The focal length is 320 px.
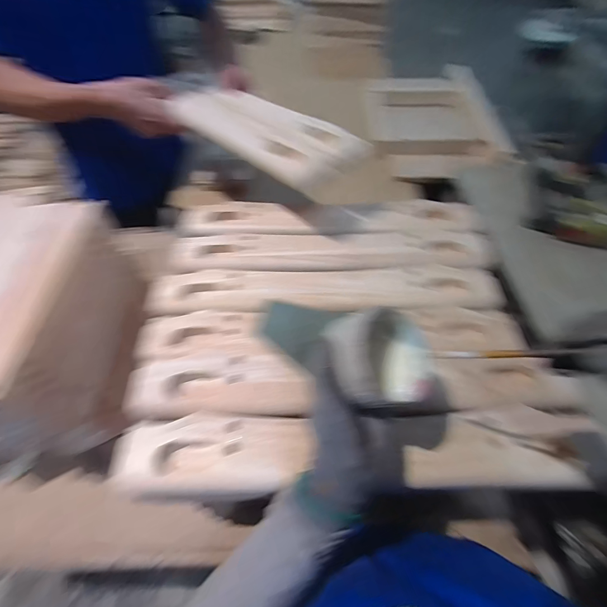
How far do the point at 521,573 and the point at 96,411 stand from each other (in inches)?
19.68

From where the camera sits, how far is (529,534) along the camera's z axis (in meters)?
0.84

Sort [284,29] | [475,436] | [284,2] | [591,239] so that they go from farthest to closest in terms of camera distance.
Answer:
[284,2], [284,29], [591,239], [475,436]

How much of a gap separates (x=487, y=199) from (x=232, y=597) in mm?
719

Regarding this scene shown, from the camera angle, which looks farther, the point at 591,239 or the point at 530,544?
the point at 530,544

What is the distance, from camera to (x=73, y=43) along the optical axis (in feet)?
2.17

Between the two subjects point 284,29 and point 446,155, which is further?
point 284,29

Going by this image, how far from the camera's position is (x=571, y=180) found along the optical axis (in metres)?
0.63

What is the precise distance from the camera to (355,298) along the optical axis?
0.45m

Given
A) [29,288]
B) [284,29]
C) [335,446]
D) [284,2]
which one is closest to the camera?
[335,446]

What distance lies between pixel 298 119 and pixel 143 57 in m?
0.52

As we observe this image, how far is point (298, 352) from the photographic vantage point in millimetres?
257

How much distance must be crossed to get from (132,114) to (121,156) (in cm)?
44.8

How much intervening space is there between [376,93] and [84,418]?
1.06m

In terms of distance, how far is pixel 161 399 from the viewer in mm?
357

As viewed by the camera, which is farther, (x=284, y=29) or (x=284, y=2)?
(x=284, y=2)

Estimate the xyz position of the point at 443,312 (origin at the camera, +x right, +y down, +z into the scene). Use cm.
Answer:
(19.5, 1.2, 43.9)

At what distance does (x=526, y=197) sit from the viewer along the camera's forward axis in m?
0.61

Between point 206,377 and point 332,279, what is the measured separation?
215mm

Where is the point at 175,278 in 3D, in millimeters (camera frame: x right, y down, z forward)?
(-195, -39, 481)

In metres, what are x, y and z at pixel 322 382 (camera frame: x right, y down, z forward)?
(0.015, 0.063, 0.251)

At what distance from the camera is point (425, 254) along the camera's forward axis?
502mm

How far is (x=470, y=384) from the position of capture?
0.36m
